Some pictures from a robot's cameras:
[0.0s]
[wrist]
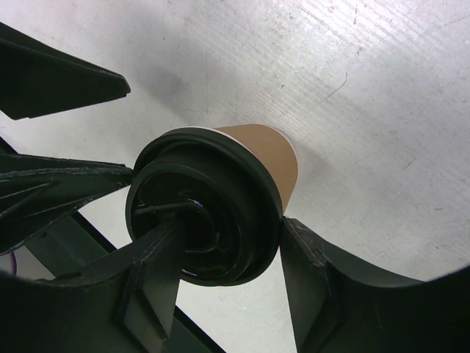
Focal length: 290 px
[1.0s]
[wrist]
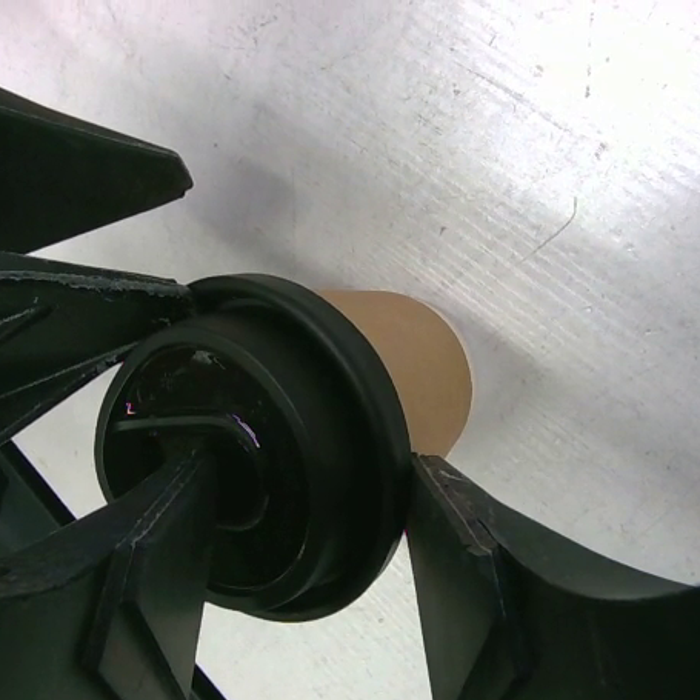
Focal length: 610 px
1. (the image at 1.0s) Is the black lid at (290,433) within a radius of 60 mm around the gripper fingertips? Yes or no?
yes
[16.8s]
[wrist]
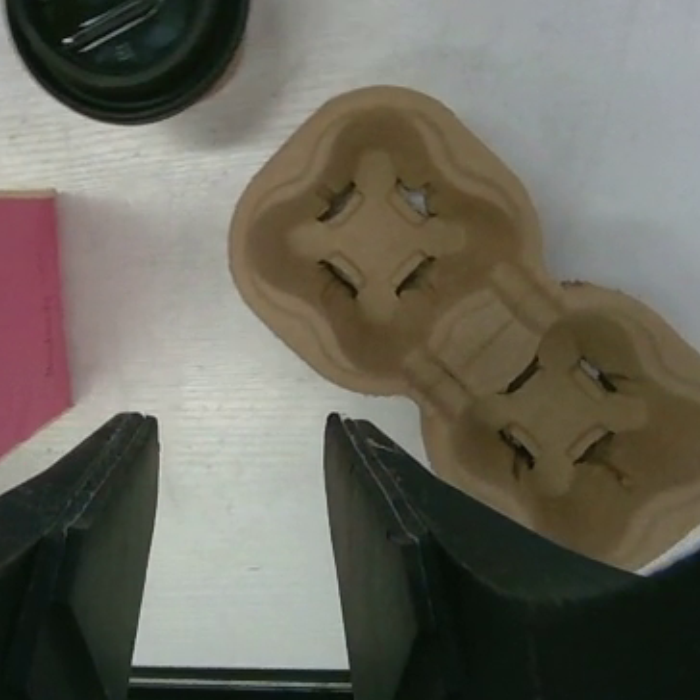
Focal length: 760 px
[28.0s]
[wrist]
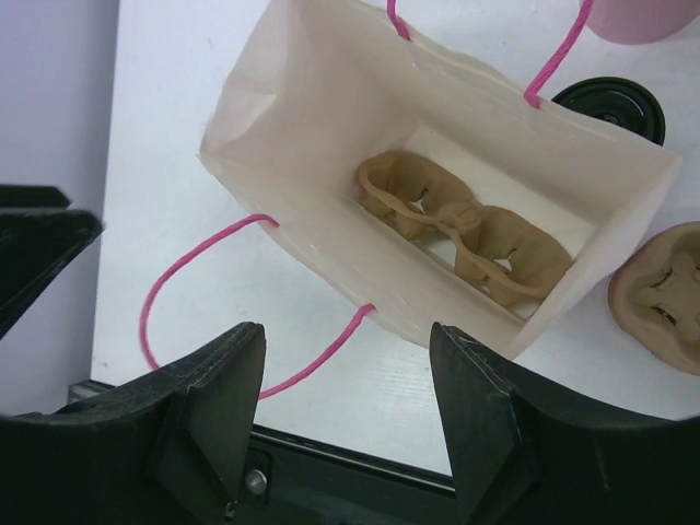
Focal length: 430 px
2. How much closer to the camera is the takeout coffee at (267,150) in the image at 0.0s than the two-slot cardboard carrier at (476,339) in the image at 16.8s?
116 mm
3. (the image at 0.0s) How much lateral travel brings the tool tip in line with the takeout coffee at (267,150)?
23 mm right
